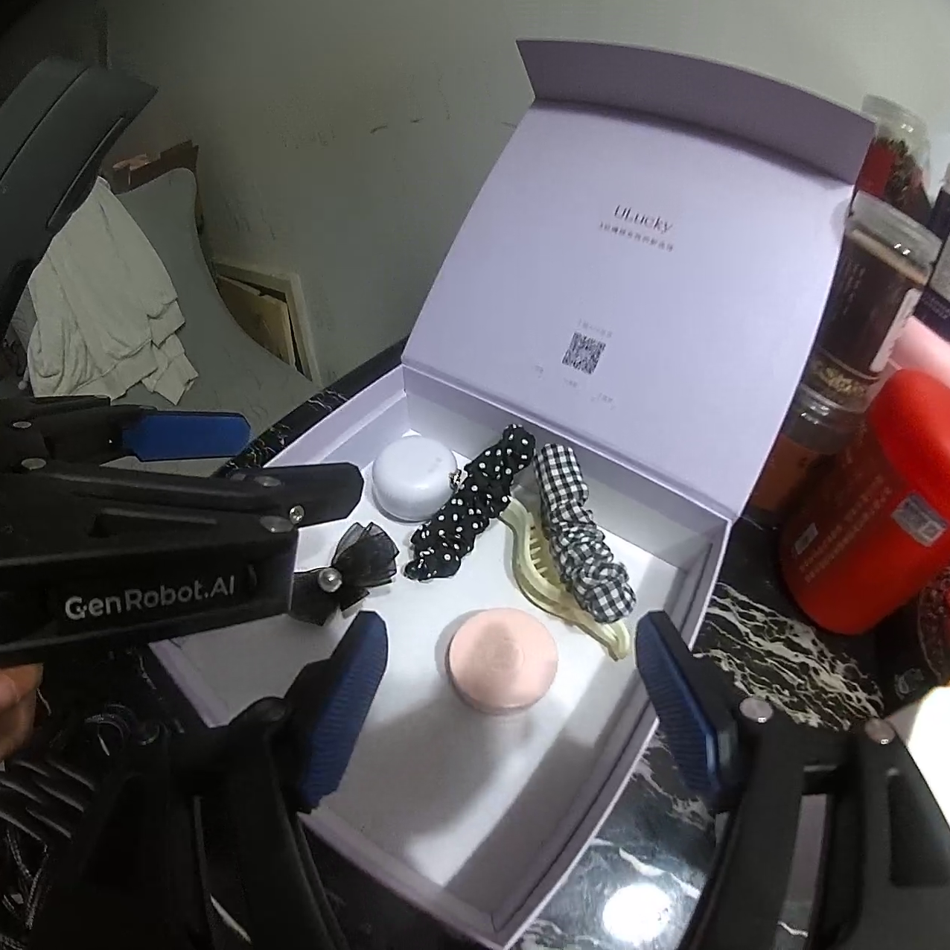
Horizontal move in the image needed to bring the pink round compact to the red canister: right.
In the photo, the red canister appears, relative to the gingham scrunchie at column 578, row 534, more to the right.
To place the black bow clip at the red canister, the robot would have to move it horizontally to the right in the image.
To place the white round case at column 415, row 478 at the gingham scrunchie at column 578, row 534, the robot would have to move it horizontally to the right in the image.
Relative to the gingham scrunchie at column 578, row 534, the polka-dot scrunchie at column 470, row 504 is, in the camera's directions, 0.053 m left, 0.013 m up and 0.035 m forward.
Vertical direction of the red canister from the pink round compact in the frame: up
